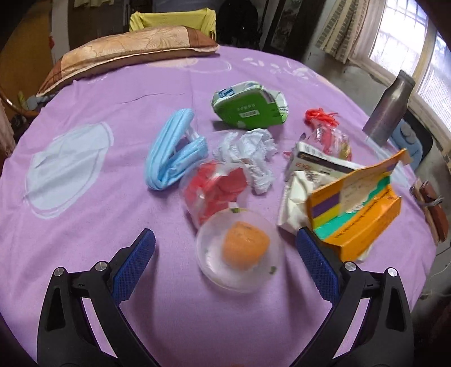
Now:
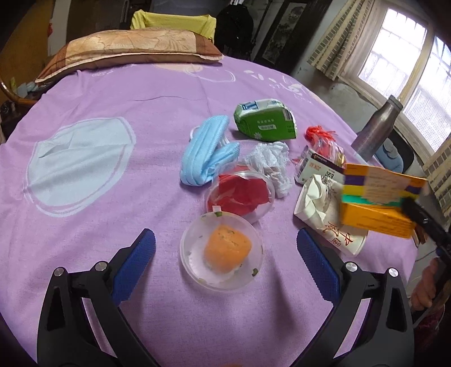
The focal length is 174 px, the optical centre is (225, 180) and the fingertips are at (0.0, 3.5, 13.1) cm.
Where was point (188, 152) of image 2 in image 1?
[150, 153]
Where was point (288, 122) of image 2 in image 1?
[271, 105]
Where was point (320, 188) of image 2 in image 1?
[305, 187]
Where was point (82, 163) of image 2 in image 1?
[66, 169]
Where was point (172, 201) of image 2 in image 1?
[135, 202]
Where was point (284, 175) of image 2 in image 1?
[263, 168]
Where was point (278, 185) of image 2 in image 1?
[254, 179]
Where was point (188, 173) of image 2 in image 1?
[148, 176]
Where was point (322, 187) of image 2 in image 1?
[307, 184]
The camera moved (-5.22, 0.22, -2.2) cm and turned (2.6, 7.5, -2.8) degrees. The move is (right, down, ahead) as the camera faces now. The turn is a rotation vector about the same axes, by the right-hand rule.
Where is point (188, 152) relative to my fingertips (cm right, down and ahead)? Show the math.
Match in image 1: (150, 153)
Lens distortion: too large to triangulate
Estimated depth ≈ 15.9 cm
Right of the camera = (x − centre x) × depth / focal length = (188 − 225) × 15.9 / 174 = -3.4 cm
Down from the camera = (y − centre y) × depth / focal length = (152 − 180) × 15.9 / 174 = -2.6 cm
From the fingertips = (right, down, depth) − fingertips = (-3.4, -2.6, 15.9) − (0.0, 3.5, 13.1) = (-3.4, -6.1, 2.8) cm
Between the fingers? no
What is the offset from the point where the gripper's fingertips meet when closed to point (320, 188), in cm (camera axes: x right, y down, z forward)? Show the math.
Match in image 1: (305, 187)
Lens distortion: too large to triangulate
Estimated depth ≈ 17.5 cm
Right of the camera ≈ 10.6 cm
Down from the camera ≈ 1.0 cm
From the fingertips = (right, down, depth) − fingertips = (10.6, 1.0, 17.5) − (0.0, 3.5, 13.1) = (10.6, -2.5, 4.4) cm
Between the fingers? no
